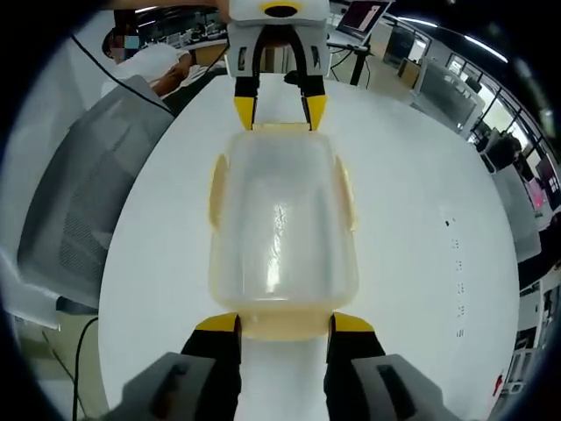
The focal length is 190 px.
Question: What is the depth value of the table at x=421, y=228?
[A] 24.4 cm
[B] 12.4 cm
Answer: A

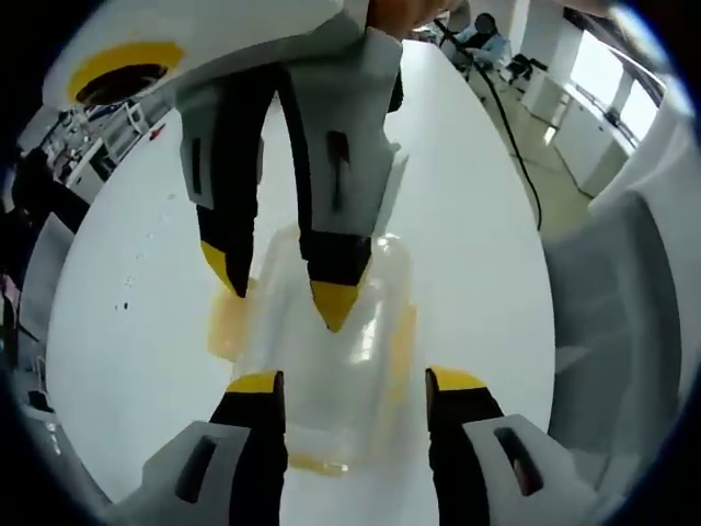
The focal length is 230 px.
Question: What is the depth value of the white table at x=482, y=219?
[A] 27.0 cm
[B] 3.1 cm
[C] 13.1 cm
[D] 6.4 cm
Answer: A

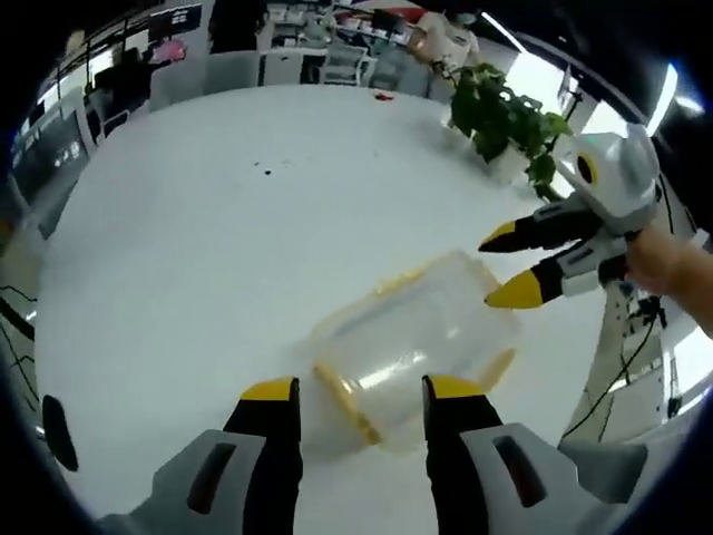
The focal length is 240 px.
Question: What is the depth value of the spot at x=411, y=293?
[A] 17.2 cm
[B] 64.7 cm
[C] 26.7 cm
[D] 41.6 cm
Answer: C

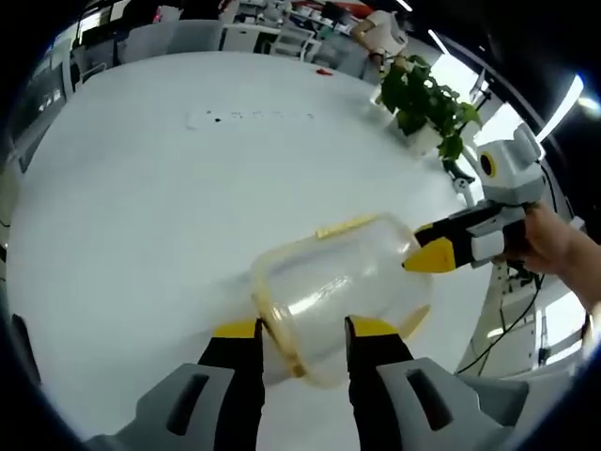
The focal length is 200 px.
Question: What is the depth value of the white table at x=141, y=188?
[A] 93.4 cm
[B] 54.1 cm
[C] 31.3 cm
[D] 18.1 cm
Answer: D

